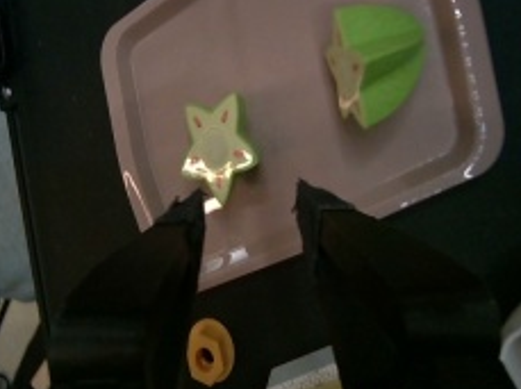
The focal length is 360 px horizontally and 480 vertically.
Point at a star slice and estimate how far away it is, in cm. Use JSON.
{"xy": [219, 142], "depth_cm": 21.2}
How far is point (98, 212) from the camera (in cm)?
27.7
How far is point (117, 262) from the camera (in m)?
0.09
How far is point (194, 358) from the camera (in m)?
0.24
